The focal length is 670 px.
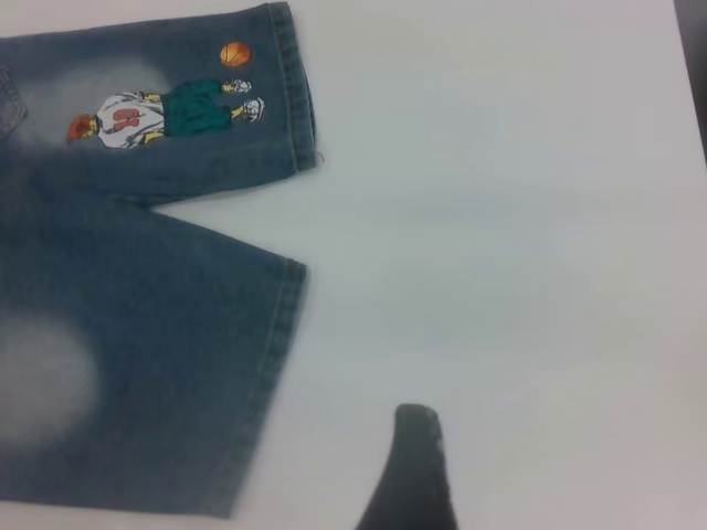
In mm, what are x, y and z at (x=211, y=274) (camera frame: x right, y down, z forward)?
(-103, 3, 508)

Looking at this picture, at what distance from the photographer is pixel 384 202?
0.524 m

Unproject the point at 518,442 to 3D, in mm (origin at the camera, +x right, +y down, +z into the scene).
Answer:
(108, 109, 429)

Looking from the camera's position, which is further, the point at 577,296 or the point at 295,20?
the point at 295,20

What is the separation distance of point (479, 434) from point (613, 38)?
366 millimetres

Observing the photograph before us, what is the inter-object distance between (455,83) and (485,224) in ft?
0.467

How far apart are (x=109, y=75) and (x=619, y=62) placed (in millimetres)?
445

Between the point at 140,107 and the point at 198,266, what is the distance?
0.574 feet

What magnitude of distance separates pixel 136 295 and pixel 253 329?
0.097 meters

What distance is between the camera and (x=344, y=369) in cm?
46.3

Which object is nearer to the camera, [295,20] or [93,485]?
[93,485]

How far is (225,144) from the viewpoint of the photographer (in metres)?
0.562

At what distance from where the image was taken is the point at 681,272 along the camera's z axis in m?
0.473

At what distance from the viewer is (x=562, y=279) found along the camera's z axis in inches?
18.82

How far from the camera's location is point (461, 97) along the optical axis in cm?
56.5

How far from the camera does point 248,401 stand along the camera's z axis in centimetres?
45.9

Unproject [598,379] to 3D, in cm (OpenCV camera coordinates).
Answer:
(16.4, 7.1, 44.3)

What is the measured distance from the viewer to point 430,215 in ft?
1.686

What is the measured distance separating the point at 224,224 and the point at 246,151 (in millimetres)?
68

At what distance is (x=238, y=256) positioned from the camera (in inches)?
20.17
